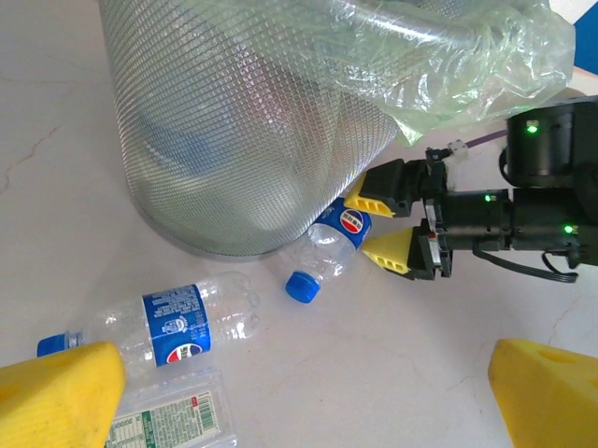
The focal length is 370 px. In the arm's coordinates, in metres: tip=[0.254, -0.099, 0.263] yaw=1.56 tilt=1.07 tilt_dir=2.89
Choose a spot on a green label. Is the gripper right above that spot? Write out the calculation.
Green label: at (168, 421)
Where the gripper would land: (195, 419)
Gap right in the image ≈ -0.017 m
Gap up in the image ≈ -0.001 m
Image right, in the arm's axes = (cos(yaw), sin(yaw)) = (cos(1.56), sin(1.56)) = (0.011, 1.000)
Image up, in the arm's axes = (-sin(yaw), cos(yaw)) = (-1.000, 0.011)
Move = gap right × image right + gap up × image up = -0.017 × (0.011, 1.000) + (-0.001) × (-1.000, 0.011) = (0.001, -0.017) m
Goal = tip + move = (0.254, -0.099) + (0.001, -0.017) = (0.255, -0.116) m
Distance to move = √(0.001² + (-0.017)²) = 0.017 m
Lined up (within 0.02 m)? 0.017 < 0.02, so yes
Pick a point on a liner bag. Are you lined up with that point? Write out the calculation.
Liner bag: at (448, 66)
Where the gripper would land: (195, 419)
Gap right in the image ≈ 0.063 m
Gap up in the image ≈ 0.128 m
Image right, in the arm's axes = (cos(yaw), sin(yaw)) = (cos(1.56), sin(1.56)) = (0.011, 1.000)
Image up, in the arm's axes = (-sin(yaw), cos(yaw)) = (-1.000, 0.011)
Move = gap right × image right + gap up × image up = 0.063 × (0.011, 1.000) + 0.128 × (-1.000, 0.011) = (-0.127, 0.064) m
Goal = tip + move = (0.254, -0.099) + (-0.127, 0.064) = (0.127, -0.035) m
Distance to move = √((-0.127)² + 0.064²) = 0.142 m
Lined up (within 0.02 m)? 0.142 ≥ 0.02, so no
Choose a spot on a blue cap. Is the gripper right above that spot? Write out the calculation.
Blue cap: at (303, 287)
Where the gripper would land: (195, 419)
Gap right in the image ≈ 0.089 m
Gap up in the image ≈ 0.119 m
Image right, in the arm's axes = (cos(yaw), sin(yaw)) = (cos(1.56), sin(1.56)) = (0.011, 1.000)
Image up, in the arm's axes = (-sin(yaw), cos(yaw)) = (-1.000, 0.011)
Move = gap right × image right + gap up × image up = 0.089 × (0.011, 1.000) + 0.119 × (-1.000, 0.011) = (-0.118, 0.090) m
Goal = tip + move = (0.254, -0.099) + (-0.118, 0.090) = (0.136, -0.009) m
Distance to move = √((-0.118)² + 0.090²) = 0.148 m
Lined up (within 0.02 m)? 0.148 ≥ 0.02, so no
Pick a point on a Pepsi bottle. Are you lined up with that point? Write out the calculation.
Pepsi bottle: at (178, 321)
Where the gripper would land: (195, 419)
Gap right in the image ≈ -0.022 m
Gap up in the image ≈ 0.064 m
Image right, in the arm's axes = (cos(yaw), sin(yaw)) = (cos(1.56), sin(1.56)) = (0.011, 1.000)
Image up, in the arm's axes = (-sin(yaw), cos(yaw)) = (-1.000, 0.011)
Move = gap right × image right + gap up × image up = -0.022 × (0.011, 1.000) + 0.064 × (-1.000, 0.011) = (-0.064, -0.021) m
Goal = tip + move = (0.254, -0.099) + (-0.064, -0.021) = (0.190, -0.120) m
Distance to move = √((-0.064)² + (-0.021)²) = 0.067 m
Lined up (within 0.02 m)? 0.067 ≥ 0.02, so no
